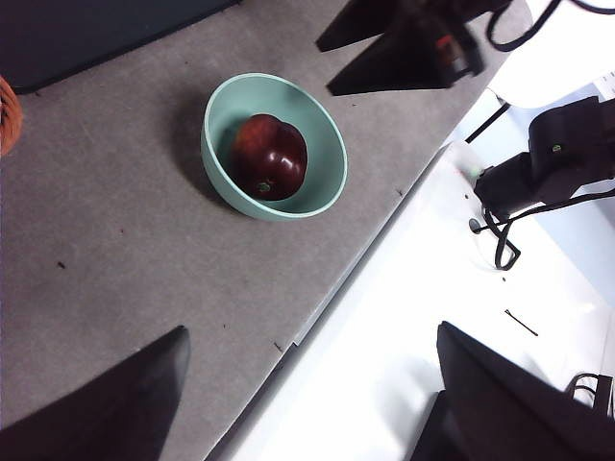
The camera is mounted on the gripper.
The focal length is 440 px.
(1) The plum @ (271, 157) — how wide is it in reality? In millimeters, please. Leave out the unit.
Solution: 58
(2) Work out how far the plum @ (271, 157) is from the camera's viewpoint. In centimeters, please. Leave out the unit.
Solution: 32.1
